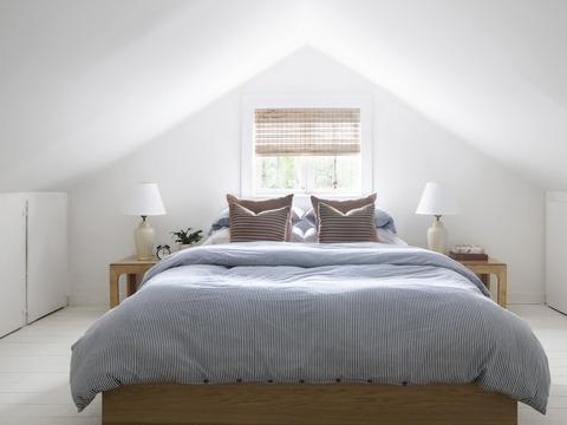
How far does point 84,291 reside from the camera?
16.5 ft

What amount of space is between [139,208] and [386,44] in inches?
86.8

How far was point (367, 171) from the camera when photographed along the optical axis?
4.96m

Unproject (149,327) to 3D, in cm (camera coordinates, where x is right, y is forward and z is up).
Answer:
(-53, 232, -45)

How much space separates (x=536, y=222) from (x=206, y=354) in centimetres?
360

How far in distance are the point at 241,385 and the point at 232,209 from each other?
2.16m

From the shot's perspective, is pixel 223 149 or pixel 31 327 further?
pixel 223 149

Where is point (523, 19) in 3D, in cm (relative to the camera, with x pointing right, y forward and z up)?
(97, 229, 78)

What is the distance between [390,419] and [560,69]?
5.42ft

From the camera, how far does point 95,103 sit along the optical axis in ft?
10.7

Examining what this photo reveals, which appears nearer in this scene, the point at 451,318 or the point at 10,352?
the point at 451,318

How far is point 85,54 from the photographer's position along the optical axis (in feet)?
8.51

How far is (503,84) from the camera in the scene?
121 inches

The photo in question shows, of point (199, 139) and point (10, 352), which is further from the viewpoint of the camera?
point (199, 139)

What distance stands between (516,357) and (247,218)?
93.4 inches

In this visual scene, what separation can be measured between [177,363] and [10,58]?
1.32 meters

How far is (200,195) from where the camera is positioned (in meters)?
5.00

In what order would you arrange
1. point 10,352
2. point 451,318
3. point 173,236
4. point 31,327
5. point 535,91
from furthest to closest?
point 173,236 → point 31,327 → point 10,352 → point 535,91 → point 451,318

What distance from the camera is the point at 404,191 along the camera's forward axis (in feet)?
16.2

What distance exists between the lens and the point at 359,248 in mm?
3577

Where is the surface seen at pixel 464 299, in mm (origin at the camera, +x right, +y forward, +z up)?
(738, 2353, -352)

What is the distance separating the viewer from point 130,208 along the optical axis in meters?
4.47

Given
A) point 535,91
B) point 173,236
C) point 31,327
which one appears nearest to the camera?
point 535,91
